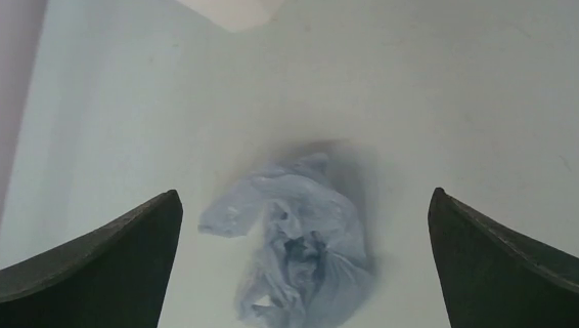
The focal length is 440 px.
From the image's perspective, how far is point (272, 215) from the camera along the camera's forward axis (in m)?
0.483

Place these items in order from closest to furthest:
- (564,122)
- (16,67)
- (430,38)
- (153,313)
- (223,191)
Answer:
(153,313) → (564,122) → (430,38) → (223,191) → (16,67)

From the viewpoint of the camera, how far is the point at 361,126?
533mm

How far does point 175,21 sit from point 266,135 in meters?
0.285

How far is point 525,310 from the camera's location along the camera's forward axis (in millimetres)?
84

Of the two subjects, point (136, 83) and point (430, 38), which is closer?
point (430, 38)

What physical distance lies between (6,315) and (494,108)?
485 mm

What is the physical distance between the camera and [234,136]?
2.028 feet

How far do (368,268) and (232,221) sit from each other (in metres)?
0.173

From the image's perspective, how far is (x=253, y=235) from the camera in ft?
1.876

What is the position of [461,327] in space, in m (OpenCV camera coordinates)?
(0.047, 0.045, 0.120)

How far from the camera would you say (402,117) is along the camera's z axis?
1.677 ft

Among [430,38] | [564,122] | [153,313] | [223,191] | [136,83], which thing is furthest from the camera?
[136,83]

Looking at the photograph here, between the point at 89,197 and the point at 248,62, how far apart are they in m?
0.345

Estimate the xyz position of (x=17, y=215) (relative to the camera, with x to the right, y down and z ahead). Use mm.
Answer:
(-485, 92, 804)

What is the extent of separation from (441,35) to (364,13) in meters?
0.107

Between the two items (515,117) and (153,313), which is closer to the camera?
(153,313)

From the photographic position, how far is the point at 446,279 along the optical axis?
0.131 metres

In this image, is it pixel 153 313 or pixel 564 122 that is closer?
pixel 153 313

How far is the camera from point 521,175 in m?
0.439

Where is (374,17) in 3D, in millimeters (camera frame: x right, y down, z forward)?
(110, -187, 557)

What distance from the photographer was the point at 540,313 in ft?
0.256

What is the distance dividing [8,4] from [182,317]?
74.5 centimetres
